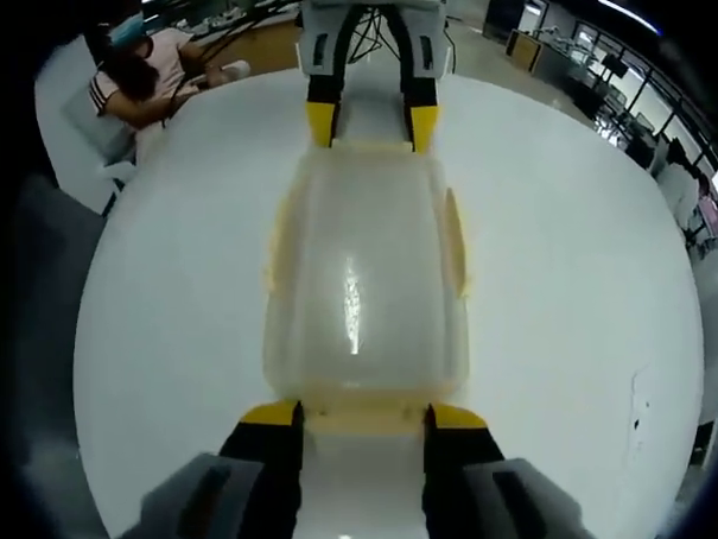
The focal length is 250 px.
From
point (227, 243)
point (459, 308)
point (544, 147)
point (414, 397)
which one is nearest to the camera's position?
point (414, 397)

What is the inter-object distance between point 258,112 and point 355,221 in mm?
206

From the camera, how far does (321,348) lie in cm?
12.0

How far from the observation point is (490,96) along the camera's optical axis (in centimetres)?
26.1

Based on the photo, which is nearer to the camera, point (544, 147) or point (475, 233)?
point (475, 233)

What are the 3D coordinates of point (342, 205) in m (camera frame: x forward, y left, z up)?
(0.153, 0.010, 0.040)

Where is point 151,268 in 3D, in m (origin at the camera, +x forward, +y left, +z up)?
(0.149, 0.167, 0.003)

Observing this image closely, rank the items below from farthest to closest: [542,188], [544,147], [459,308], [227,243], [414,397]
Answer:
[544,147] → [542,188] → [227,243] → [459,308] → [414,397]

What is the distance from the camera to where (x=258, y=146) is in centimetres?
19.8

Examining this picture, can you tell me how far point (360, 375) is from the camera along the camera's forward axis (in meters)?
0.11

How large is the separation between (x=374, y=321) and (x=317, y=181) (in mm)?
108

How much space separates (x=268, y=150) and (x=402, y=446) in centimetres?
24.3

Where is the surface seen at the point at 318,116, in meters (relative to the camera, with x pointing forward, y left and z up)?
(0.158, 0.030, 0.114)

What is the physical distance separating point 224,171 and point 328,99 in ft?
0.36

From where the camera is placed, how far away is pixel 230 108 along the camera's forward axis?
239mm

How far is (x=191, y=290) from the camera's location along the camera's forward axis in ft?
0.47

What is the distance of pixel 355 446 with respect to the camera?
0.11m

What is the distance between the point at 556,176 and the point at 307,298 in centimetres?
27.8

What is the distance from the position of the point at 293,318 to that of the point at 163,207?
0.584ft

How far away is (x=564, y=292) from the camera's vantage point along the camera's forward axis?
0.467 feet

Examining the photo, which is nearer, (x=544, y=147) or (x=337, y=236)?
(x=337, y=236)

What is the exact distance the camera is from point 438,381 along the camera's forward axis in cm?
11.3
